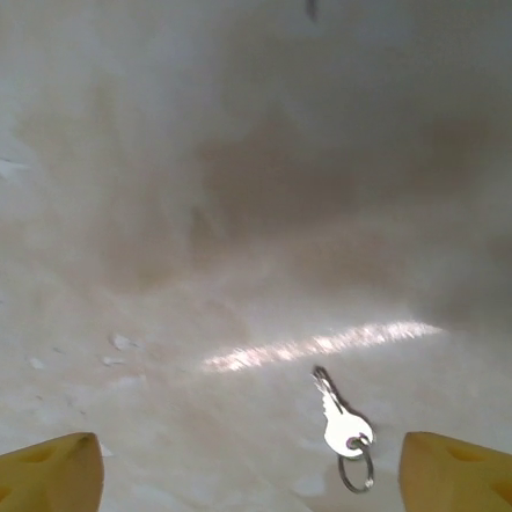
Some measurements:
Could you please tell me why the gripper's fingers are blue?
They're actually yellow.
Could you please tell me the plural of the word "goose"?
It's "geese".
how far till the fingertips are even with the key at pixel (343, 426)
0.039 m
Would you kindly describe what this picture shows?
A small silver key on a ring lies on a pale, mottled surface near a streak of light, with two yellow gripper fingers at the lower corners.
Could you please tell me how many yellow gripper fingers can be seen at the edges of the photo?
There are two yellow gripper fingers.
